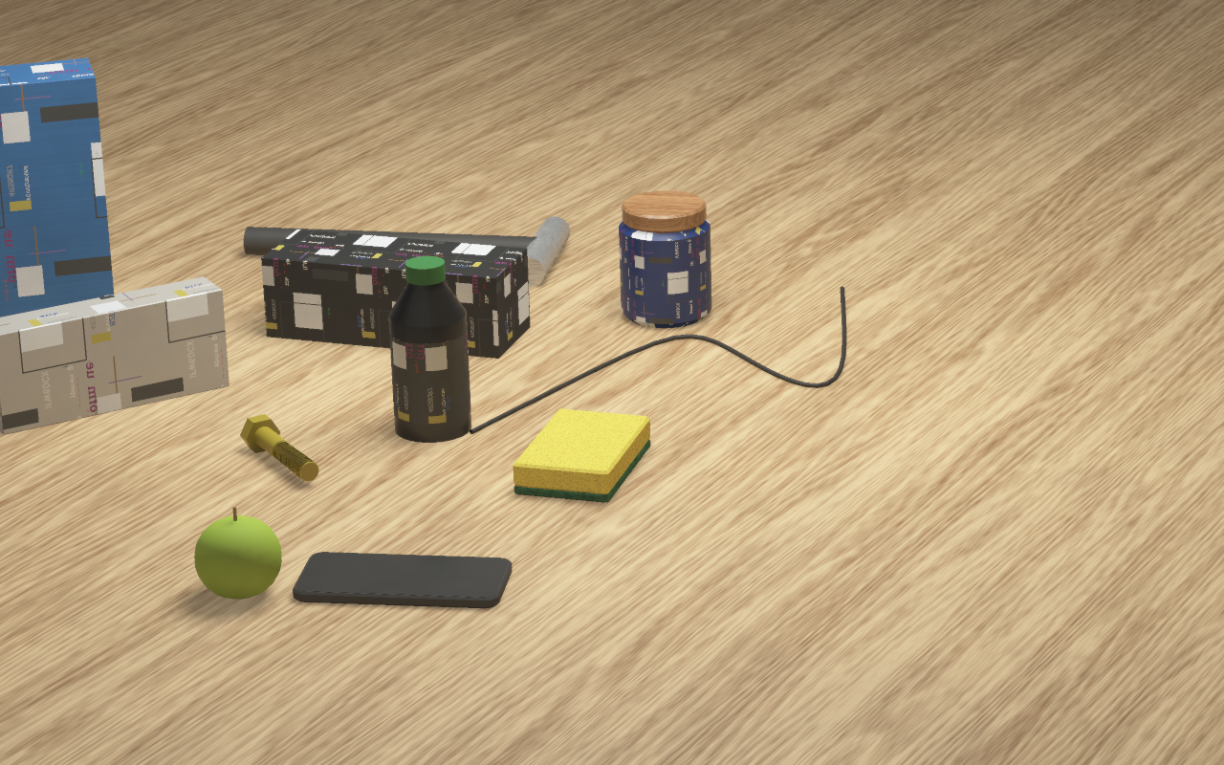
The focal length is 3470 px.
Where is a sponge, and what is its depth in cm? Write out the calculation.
Pixel: (582, 455)
Edges: (524, 450), (639, 460)
Apparent span = √((639 - 524)² + (460 - 450)²) = 115 px
True span ≈ 8.7 cm
Depth = focal length × true span / apparent span = 3470 × 8.7 / 115 = 262.5 cm
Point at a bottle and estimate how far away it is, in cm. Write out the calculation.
Pixel: (429, 357)
Edges: (424, 256), (434, 442)
Apparent span = √((434 - 424)² + (442 - 256)²) = 186 px
True span ≈ 14.3 cm
Depth = focal length × true span / apparent span = 3470 × 14.3 / 186 = 266.8 cm
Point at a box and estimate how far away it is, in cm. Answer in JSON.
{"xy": [370, 279], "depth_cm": 282.4}
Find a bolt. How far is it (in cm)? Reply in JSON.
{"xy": [277, 447], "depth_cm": 260.4}
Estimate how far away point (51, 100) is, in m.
2.85
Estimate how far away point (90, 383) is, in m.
2.71
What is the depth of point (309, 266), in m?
2.84
